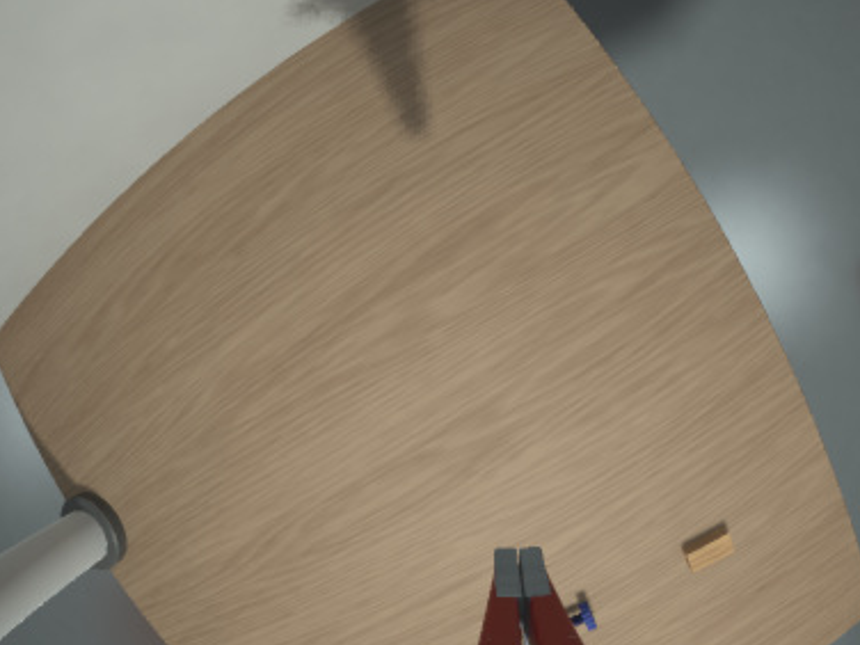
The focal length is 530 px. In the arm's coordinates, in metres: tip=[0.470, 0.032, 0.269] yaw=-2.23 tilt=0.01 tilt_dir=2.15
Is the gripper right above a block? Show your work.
Block: pixel (707, 550)
Where the gripper would land: (498, 391)
Error right in the picture ~ 0.193 m
Error up in the picture ~ -0.156 m
Picture right, in the arm's axes = (cos(yaw), sin(yaw)) = (cos(-2.23), sin(-2.23)) = (-0.612, -0.790)
Picture up, in the arm's axes = (-sin(yaw), cos(yaw)) = (0.790, -0.612)
Move = error right * picture right + error up * picture up = 0.193 * (-0.612, -0.790) + (-0.156) * (0.790, -0.612) = (-0.241, -0.057) m
Goal = tip + move = (0.470, 0.032) + (-0.241, -0.057) = (0.229, -0.025) m
Length of the move = sqrt((-0.241)**2 + (-0.057)**2) = 0.248 m
Lined up (within 0.02 m)? 0.248 >= 0.02, so no
